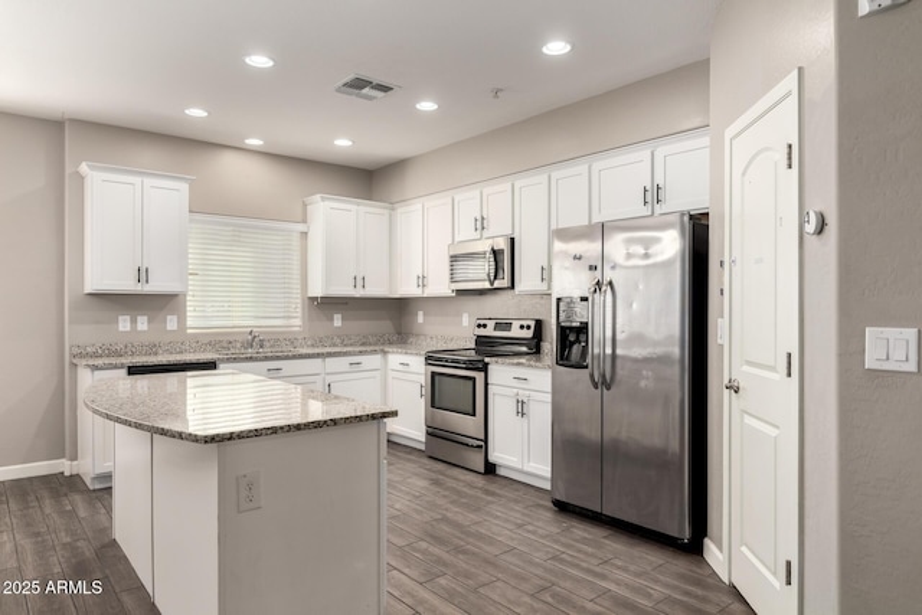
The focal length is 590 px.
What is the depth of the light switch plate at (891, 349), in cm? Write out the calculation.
Endpoints: (864, 350), (919, 350)
True size ≈ 15.0 cm
Apparent size = 919 - 864 = 55 px
Distance from the camera = focal length * true size / apparent size = 590 * 15.0 / 55 = 160.9 cm
